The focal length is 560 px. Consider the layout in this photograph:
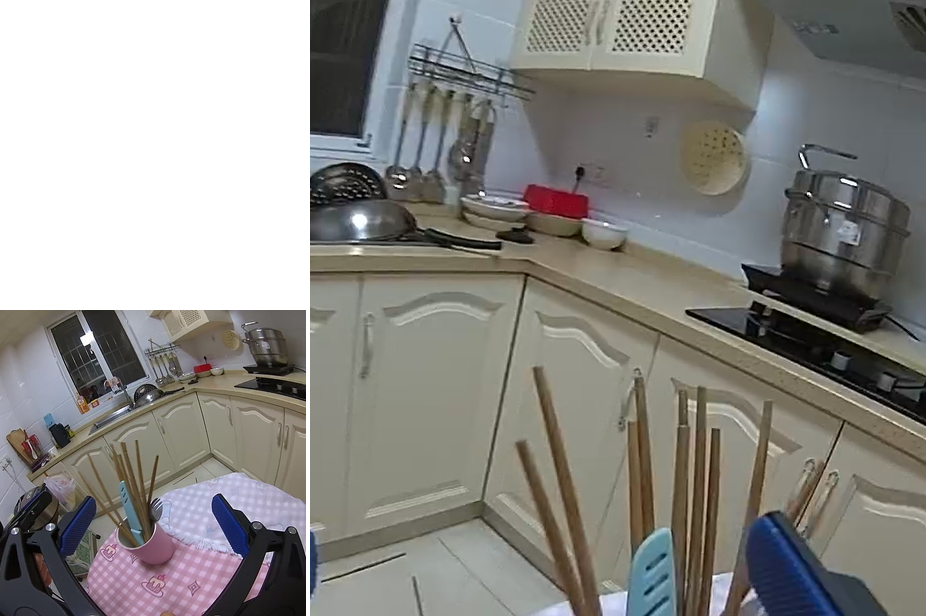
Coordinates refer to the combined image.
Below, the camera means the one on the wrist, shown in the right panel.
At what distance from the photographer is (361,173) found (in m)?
1.27

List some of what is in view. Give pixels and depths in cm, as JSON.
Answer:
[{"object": "steel pot", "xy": [842, 233], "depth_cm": 106.2}, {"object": "stove", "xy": [870, 369], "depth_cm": 95.2}]

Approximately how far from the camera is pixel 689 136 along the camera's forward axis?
1664 mm

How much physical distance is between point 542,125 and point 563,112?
108 millimetres

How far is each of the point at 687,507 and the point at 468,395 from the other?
1.16 metres

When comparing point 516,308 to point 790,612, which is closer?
point 790,612

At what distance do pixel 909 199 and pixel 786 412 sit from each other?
751mm

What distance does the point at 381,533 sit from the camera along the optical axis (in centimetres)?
123.7

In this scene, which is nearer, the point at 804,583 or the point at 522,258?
the point at 804,583

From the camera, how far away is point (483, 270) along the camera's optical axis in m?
1.24

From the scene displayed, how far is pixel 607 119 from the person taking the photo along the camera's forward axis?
1885 mm

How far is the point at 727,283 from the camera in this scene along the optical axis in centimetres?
161.1

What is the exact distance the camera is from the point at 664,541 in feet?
0.77

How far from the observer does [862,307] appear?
107.4 centimetres

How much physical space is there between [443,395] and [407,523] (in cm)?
38.2

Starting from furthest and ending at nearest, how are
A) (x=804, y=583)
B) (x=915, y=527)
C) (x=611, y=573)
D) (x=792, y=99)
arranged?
(x=792, y=99)
(x=611, y=573)
(x=915, y=527)
(x=804, y=583)

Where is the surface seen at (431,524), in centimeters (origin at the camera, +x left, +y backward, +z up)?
(49.7, -136.9, -58.6)

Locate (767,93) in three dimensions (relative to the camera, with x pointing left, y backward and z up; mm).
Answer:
(-453, -1524, 629)
